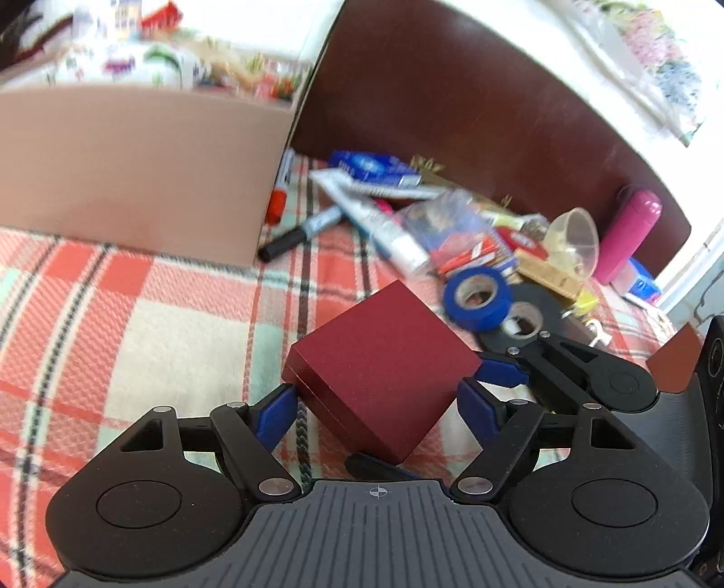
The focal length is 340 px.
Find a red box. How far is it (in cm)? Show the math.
Position in the image: (383, 367)
Edges: (328, 322), (435, 424)
Span in pixels = √((435 − 328)² + (424 − 322)²) = 148 px
Real span ≈ 6.8 cm
Depth = focal length × real span / span in pixels = 340 × 6.8 / 148 = 15.6 cm
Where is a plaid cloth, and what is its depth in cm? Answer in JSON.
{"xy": [135, 326], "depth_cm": 16.3}
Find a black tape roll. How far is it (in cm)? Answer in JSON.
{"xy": [525, 311], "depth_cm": 27.0}
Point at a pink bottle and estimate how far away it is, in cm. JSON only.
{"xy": [631, 235], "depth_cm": 45.8}
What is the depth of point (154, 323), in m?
0.17
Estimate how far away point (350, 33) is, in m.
0.29
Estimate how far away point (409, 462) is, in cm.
18.4
